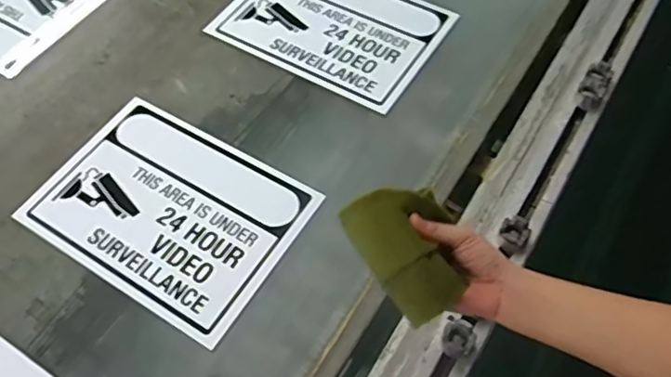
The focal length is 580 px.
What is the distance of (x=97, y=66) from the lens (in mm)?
948

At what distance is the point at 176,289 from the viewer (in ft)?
2.422

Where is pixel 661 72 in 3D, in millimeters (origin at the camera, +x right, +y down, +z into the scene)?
(1043, -370, 1854)

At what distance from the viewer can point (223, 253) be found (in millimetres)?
762

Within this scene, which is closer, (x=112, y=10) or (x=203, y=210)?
(x=203, y=210)

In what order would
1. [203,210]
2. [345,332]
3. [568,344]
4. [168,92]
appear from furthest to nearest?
1. [168,92]
2. [203,210]
3. [345,332]
4. [568,344]

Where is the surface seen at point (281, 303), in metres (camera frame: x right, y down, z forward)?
(-0.066, 0.139, 0.702)

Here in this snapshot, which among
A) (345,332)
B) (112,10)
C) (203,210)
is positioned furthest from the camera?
(112,10)

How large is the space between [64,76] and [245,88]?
0.288 meters

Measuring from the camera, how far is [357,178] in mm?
828

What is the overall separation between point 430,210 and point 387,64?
1.610ft

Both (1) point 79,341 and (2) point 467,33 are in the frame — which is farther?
(2) point 467,33

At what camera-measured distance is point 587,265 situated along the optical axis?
193.4cm

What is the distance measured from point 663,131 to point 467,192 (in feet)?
4.410

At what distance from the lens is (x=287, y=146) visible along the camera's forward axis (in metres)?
0.856

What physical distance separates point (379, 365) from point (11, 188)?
1.924 ft

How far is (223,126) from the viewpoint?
89.7cm

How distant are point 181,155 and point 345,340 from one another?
36.5 centimetres

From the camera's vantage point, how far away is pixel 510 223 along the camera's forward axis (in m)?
0.713

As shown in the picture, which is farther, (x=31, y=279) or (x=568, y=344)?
(x=31, y=279)

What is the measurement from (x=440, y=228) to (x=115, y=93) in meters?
0.645

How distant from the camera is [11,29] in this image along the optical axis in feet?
3.264

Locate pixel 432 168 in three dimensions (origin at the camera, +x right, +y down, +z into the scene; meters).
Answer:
(0.136, -0.028, 0.812)
